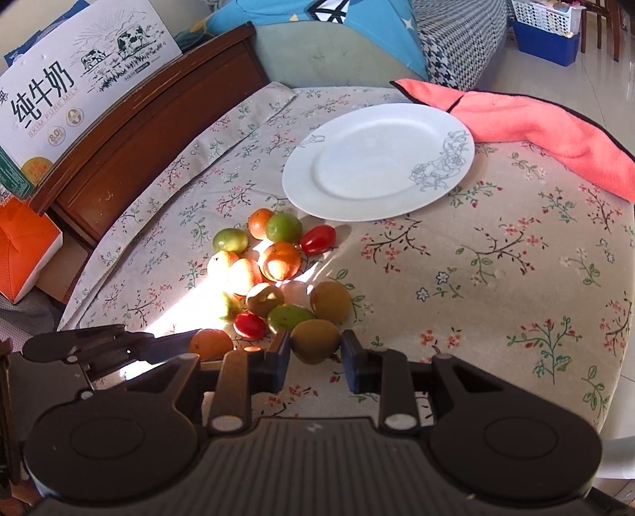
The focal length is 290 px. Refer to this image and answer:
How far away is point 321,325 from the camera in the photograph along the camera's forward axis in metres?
0.143

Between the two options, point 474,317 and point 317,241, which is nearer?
point 474,317

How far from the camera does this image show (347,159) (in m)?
0.307

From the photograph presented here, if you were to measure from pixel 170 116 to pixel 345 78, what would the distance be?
304mm

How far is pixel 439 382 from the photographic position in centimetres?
7.5

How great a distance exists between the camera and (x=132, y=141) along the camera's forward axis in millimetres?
361

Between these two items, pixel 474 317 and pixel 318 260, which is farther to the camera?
pixel 318 260

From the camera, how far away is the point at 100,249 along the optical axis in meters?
0.365

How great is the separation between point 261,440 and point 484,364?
159mm

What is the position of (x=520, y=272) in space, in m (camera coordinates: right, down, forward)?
(0.150, 0.004, 0.176)

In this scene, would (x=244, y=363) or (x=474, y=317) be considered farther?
(x=474, y=317)

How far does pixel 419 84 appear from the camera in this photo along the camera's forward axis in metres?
0.322

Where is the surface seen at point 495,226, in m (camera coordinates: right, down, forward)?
(0.147, -0.033, 0.204)

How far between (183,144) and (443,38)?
1.777 ft

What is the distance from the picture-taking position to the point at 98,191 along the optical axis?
346 mm

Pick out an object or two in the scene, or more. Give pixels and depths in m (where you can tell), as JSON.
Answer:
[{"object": "milk carton", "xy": [59, 99]}, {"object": "green fruit", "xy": [289, 317]}, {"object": "kiwi", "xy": [315, 341], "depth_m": 0.138}, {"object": "white plate", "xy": [377, 158], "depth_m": 0.291}, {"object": "pink cloth", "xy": [535, 127], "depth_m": 0.205}]

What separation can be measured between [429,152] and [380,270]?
0.472 feet

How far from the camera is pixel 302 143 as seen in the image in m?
0.342
